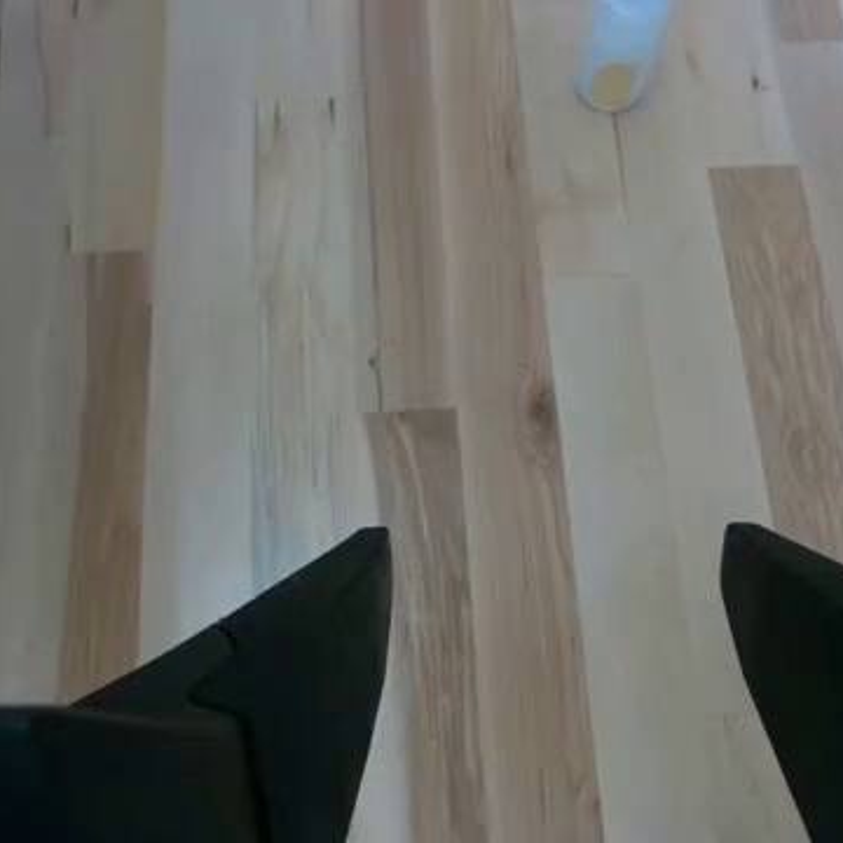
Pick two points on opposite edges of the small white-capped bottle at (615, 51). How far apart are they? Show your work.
Physical size ≈ 2.9 cm
Edges: (591, 46), (655, 60)
Size in pixels = √((655 − 591)² + (60 − 46)²) = 66 px
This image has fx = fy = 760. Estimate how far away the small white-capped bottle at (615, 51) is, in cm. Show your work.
Distance = focal length × physical size ÷ size in pixels = 760 × 2.9 ÷ 66 = 33.4 cm
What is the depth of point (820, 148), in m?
0.376
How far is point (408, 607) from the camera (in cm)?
30.4
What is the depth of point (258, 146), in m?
0.359
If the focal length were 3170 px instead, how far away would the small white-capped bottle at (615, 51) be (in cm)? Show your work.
Distance = focal length × physical size ÷ size in pixels = 3170 × 2.9 ÷ 66 = 139.3 cm
